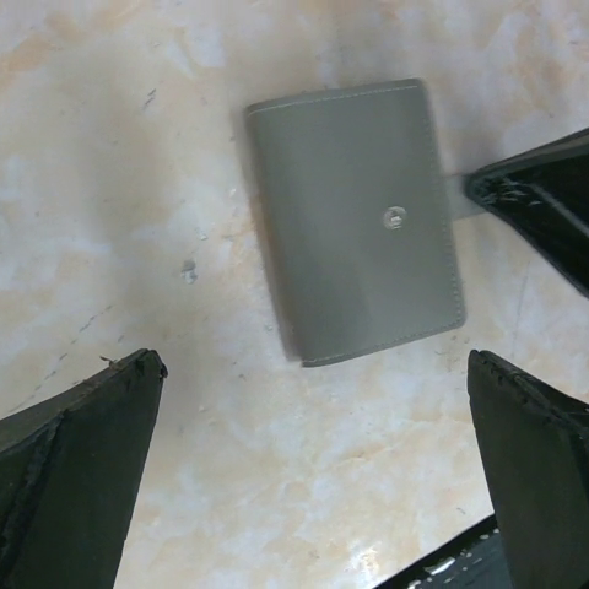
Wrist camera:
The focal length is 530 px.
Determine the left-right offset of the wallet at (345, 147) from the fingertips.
1.2cm to the right, more or less.
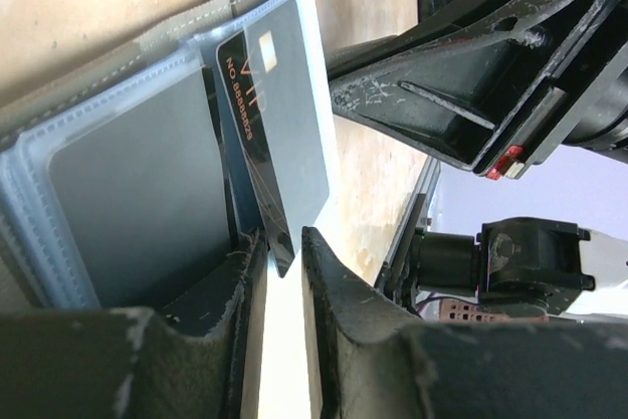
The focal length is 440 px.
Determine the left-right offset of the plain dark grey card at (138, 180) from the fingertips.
3.2cm to the left, more or less.
